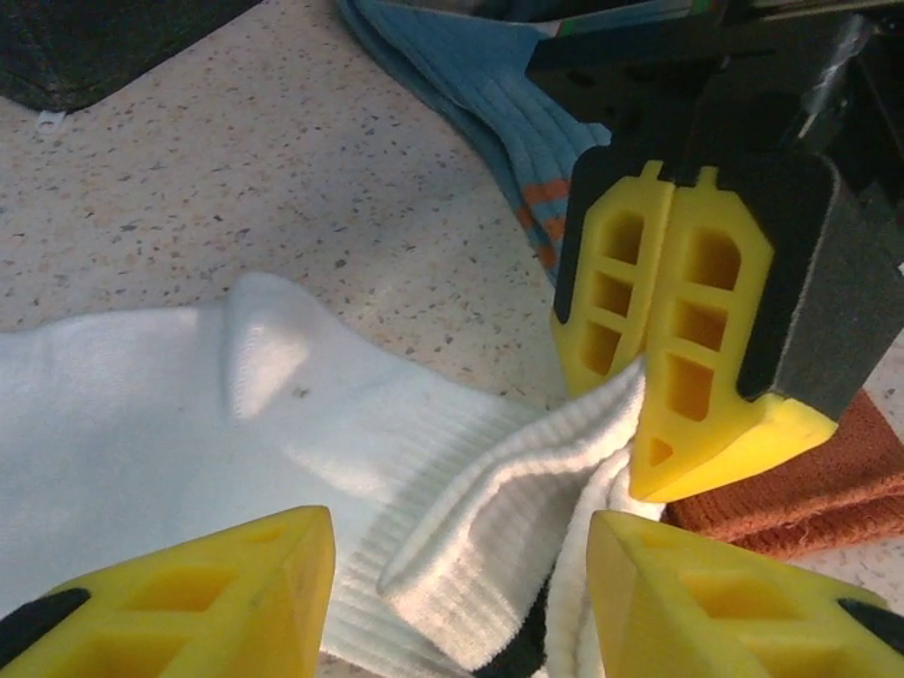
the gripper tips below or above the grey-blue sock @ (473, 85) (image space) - Below
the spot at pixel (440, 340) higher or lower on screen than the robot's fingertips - Higher
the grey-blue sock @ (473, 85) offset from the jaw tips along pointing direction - 7.2 in
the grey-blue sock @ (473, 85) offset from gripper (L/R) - Right 0.2 in
